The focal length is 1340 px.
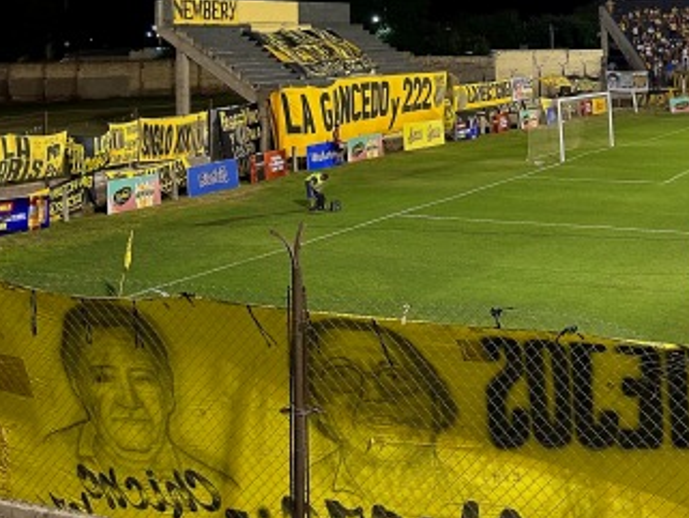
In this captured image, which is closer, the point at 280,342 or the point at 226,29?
the point at 280,342

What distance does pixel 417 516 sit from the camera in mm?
8679

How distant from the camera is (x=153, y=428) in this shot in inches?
376

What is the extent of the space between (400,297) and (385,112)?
27.9 meters

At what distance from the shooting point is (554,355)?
8.19m

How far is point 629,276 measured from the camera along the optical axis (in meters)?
24.0

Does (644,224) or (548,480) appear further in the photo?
(644,224)

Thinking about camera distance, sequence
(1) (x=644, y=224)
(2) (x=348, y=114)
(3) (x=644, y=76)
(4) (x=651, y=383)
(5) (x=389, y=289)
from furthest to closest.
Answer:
1. (3) (x=644, y=76)
2. (2) (x=348, y=114)
3. (1) (x=644, y=224)
4. (5) (x=389, y=289)
5. (4) (x=651, y=383)

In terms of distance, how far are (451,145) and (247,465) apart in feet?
144

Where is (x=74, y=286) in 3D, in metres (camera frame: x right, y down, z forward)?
(-4.59, 0.47, 22.71)

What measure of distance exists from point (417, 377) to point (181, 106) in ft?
135

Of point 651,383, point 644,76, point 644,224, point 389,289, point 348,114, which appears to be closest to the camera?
point 651,383

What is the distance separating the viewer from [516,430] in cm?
837

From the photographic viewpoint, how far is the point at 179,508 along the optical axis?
955 centimetres

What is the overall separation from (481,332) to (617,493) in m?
1.28

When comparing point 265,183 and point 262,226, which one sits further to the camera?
point 265,183

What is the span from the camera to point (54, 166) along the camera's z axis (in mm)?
36132

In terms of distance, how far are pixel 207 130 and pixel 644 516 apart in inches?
1273

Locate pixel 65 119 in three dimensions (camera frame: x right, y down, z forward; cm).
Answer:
(-1427, -713, 6843)

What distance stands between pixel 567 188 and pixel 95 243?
1463 cm

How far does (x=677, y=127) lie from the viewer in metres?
56.7

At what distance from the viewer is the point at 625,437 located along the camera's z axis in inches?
320

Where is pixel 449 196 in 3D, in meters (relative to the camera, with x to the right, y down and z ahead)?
(2.82, -1.67, 36.07)
